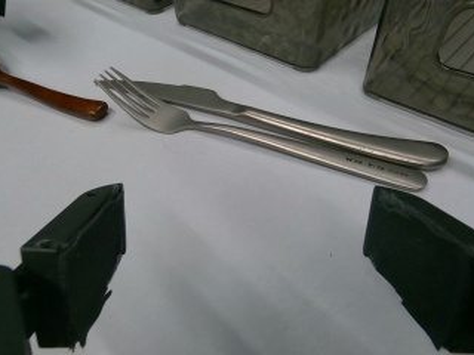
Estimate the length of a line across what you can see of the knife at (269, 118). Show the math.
Physical span ≈ 18.8 cm
Edges: (141, 88), (447, 160)
Apparent span = √((447 − 141)² + (160 − 88)²) = 314 px
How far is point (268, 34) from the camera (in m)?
0.226
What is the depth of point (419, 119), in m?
0.181
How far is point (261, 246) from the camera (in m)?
0.141
